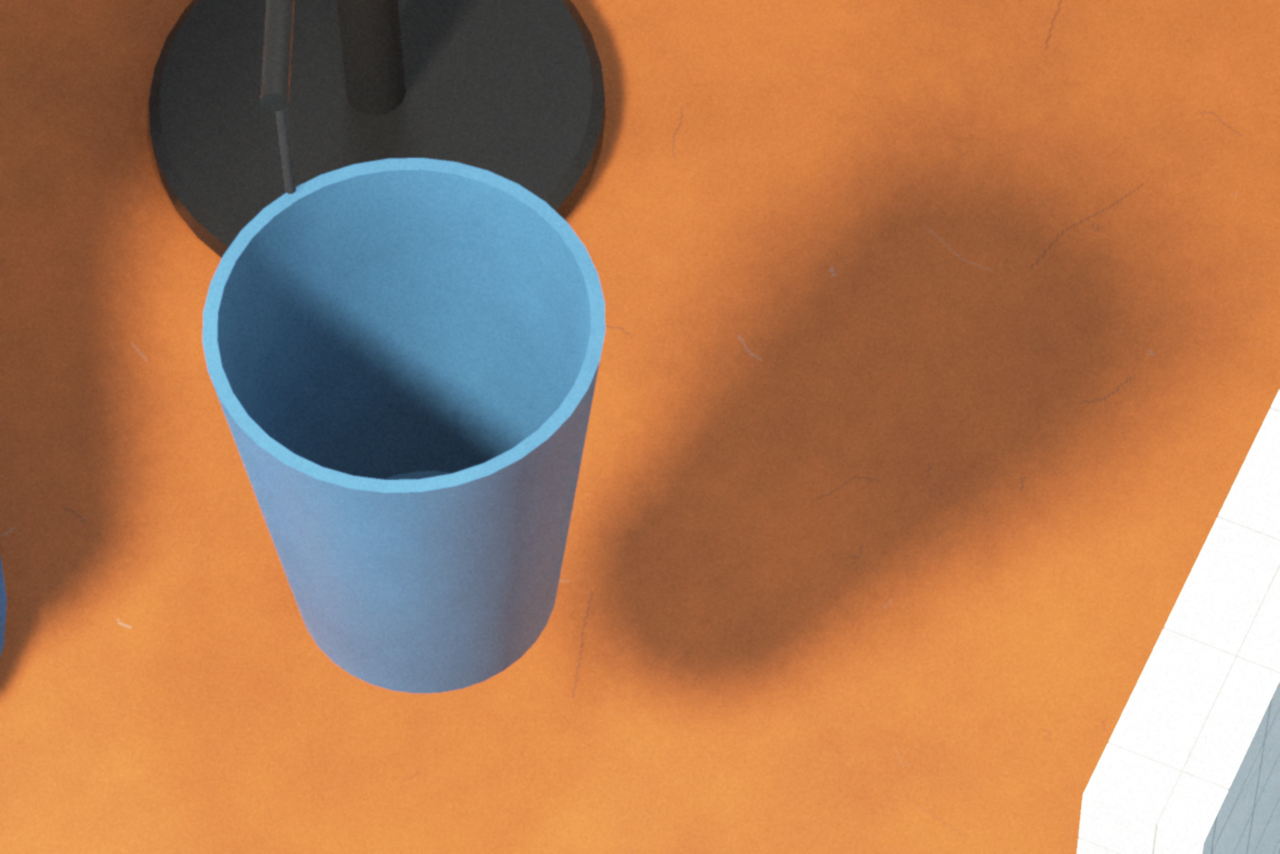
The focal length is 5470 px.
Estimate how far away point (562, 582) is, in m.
1.33
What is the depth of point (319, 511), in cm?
110.1
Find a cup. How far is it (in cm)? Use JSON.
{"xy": [408, 382], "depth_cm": 117.8}
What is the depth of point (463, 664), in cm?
116.4
